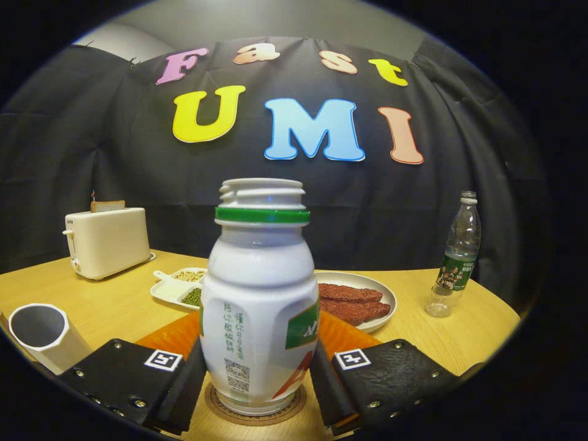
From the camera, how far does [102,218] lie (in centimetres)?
29.6

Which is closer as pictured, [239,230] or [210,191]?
[239,230]

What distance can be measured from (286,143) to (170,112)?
1.837 ft

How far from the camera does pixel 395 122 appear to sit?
0.64m

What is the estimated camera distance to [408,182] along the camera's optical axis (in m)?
0.66

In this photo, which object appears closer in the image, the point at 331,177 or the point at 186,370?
the point at 186,370

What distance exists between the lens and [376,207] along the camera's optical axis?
668mm

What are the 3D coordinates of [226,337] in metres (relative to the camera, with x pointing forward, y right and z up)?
(0.070, -0.027, -0.059)

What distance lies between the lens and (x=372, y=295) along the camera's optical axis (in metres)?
0.25

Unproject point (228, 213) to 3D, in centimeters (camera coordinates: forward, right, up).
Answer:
(7.6, -2.6, 0.3)

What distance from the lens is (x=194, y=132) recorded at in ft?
2.14

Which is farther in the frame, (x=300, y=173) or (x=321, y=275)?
(x=300, y=173)

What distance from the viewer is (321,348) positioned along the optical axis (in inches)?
3.34

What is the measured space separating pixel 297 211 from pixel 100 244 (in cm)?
47.6

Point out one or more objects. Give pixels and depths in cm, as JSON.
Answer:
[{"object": "upright bottle", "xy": [259, 306], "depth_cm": 6.8}]

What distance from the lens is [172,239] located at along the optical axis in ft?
2.25

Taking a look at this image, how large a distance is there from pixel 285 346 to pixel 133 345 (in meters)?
0.07

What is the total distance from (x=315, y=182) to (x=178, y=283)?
1.759ft
